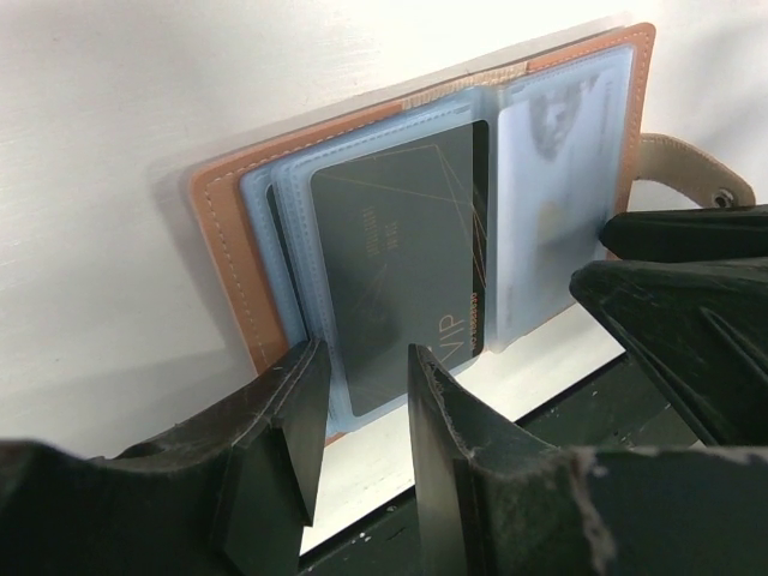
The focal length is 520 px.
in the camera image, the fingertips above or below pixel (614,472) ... Above.
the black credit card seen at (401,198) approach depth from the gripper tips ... 2.5 centimeters.
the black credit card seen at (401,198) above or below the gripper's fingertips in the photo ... Above.
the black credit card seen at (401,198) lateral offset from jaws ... Right 1.0 centimeters.
